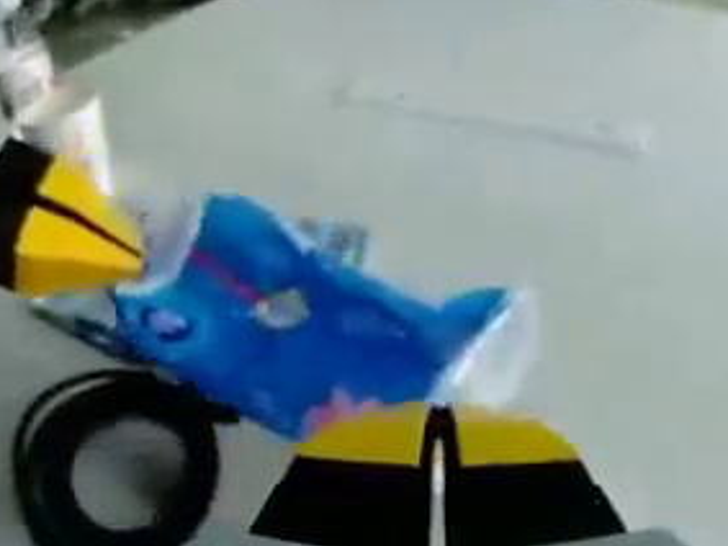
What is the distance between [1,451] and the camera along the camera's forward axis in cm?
24.0

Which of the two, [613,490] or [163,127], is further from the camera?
[163,127]

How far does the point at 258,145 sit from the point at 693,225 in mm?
356

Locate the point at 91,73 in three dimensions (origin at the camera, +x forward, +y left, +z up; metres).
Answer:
(0.647, 0.383, 0.251)

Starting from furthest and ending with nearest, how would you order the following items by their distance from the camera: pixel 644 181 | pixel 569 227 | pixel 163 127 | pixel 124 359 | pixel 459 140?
1. pixel 163 127
2. pixel 459 140
3. pixel 644 181
4. pixel 569 227
5. pixel 124 359

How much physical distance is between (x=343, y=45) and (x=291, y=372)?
1.844 feet

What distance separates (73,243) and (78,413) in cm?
12.8

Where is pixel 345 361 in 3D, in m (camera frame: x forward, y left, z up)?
(0.171, 0.006, -0.028)

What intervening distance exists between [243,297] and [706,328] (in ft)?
0.824

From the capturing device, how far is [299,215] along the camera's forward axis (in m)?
0.383

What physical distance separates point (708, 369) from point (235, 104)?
47.7 cm

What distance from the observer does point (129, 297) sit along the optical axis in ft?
0.593

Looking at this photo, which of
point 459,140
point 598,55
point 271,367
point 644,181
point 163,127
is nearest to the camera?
point 271,367

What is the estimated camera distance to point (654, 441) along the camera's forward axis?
227 mm

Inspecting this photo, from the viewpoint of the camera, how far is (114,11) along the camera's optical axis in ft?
12.278

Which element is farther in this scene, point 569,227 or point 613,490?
point 569,227

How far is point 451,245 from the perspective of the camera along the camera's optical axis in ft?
1.139

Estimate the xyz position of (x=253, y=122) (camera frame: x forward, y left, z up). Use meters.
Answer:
(0.495, 0.107, 0.139)

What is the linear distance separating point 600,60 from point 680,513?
536 mm

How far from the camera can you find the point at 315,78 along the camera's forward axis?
564 mm

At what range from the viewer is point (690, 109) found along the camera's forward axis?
464 mm

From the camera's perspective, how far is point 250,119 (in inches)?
19.65

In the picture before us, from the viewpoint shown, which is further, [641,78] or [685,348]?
[641,78]
